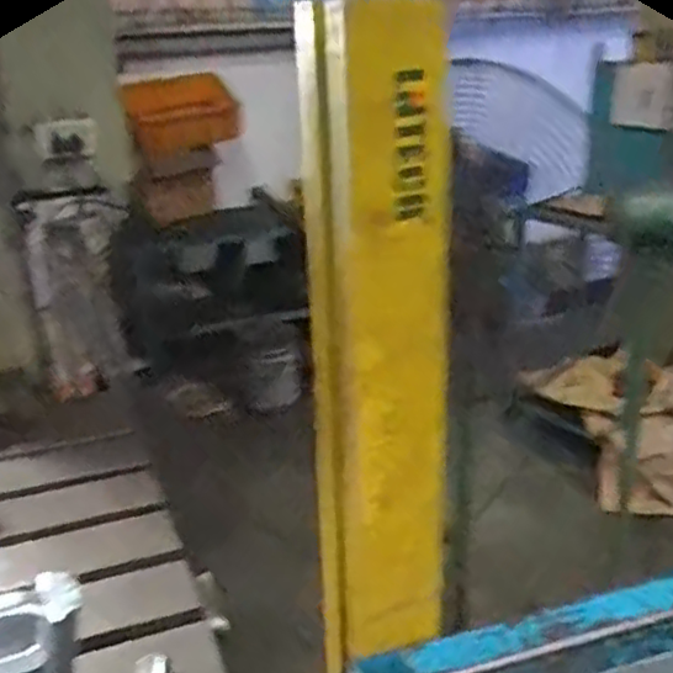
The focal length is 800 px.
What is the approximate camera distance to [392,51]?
43.2 centimetres

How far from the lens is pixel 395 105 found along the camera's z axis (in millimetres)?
442

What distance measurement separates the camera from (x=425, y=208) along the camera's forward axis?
1.552 feet

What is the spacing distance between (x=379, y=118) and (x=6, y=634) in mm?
459

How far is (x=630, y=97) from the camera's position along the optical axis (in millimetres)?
2352

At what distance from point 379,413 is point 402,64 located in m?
0.21

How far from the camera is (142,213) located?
2375 millimetres

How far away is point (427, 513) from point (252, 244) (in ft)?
8.13

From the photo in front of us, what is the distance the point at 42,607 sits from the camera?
0.60m

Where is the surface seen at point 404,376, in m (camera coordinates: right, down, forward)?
(0.043, 0.025, 0.503)

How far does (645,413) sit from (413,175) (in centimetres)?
203.3

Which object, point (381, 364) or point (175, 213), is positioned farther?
point (175, 213)

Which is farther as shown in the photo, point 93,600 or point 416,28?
point 93,600

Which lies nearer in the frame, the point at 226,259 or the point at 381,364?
the point at 381,364

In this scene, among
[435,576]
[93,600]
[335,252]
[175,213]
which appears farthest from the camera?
[175,213]

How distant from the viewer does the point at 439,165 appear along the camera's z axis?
1.537 ft

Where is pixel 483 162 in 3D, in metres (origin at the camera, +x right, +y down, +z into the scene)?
(0.302, -0.358, 1.648)

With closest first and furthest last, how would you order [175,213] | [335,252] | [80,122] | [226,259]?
[335,252]
[80,122]
[175,213]
[226,259]

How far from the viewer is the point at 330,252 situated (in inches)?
18.49

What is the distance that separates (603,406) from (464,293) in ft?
3.44

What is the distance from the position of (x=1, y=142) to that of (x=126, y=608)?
65.5cm

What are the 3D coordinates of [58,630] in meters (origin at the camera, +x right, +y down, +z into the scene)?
(-0.211, 0.223, 0.603)

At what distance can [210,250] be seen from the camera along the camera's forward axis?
2.78 meters
